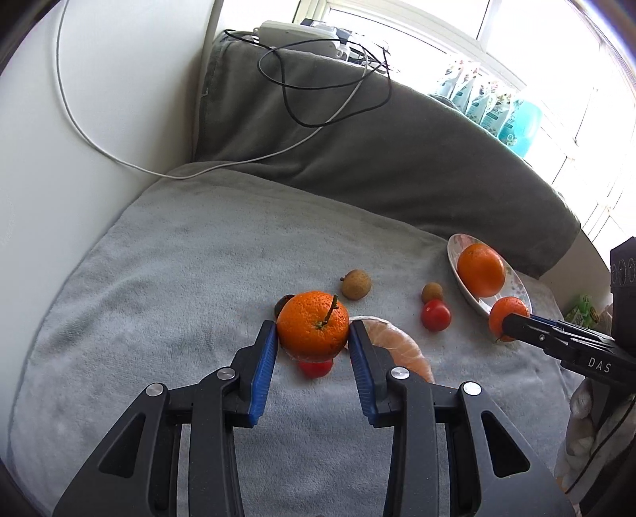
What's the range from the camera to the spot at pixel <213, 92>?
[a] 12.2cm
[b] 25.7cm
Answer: [b]
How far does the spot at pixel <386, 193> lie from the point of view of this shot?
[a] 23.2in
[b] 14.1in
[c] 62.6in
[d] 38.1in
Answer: [b]
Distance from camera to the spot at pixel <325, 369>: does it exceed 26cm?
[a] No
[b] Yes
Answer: [a]
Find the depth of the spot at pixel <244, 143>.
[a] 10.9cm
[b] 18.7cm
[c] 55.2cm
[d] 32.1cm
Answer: [d]
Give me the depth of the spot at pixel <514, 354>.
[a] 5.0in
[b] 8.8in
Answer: [b]
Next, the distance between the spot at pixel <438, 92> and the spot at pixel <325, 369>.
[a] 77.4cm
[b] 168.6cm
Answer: [a]
